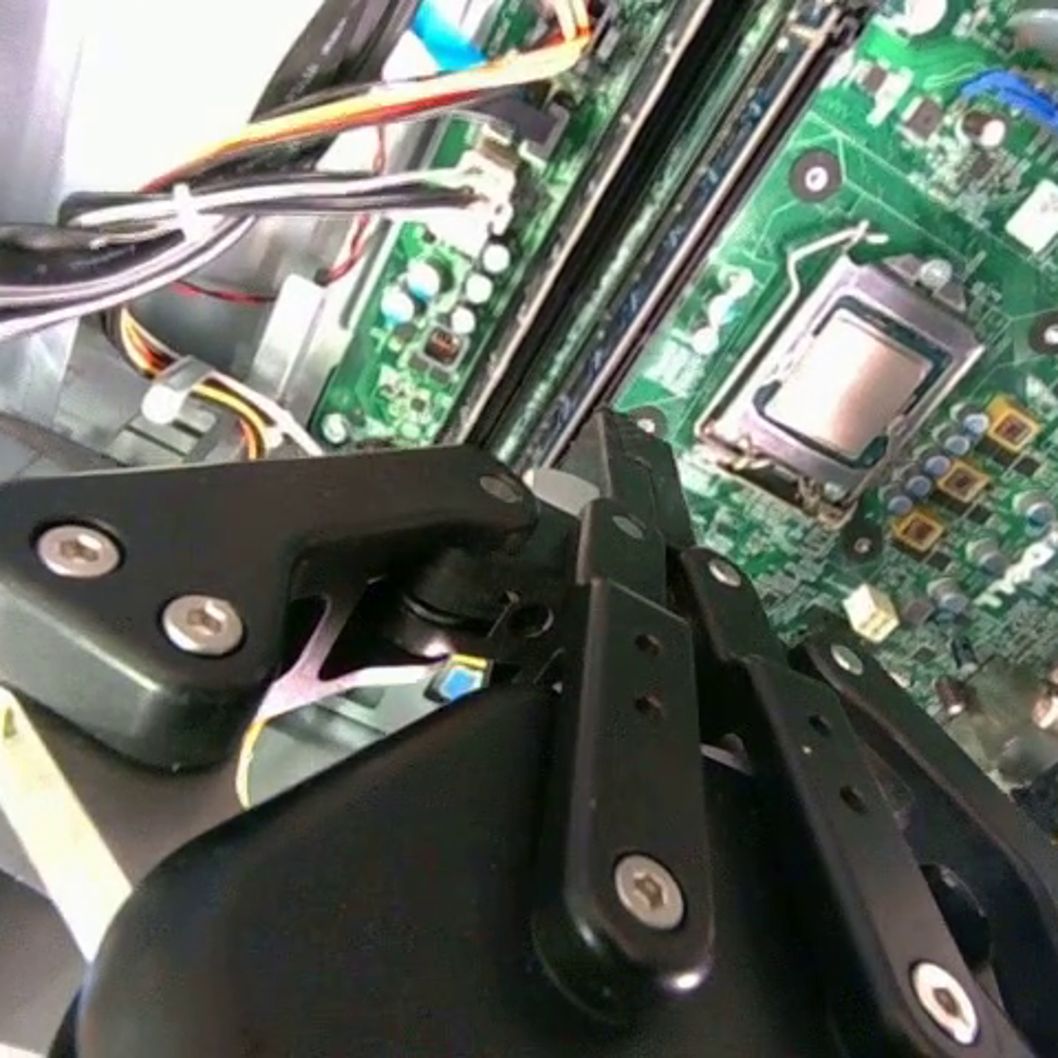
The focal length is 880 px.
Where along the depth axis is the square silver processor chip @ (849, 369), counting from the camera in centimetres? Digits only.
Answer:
22
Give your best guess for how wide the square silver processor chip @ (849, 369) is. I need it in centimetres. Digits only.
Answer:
6
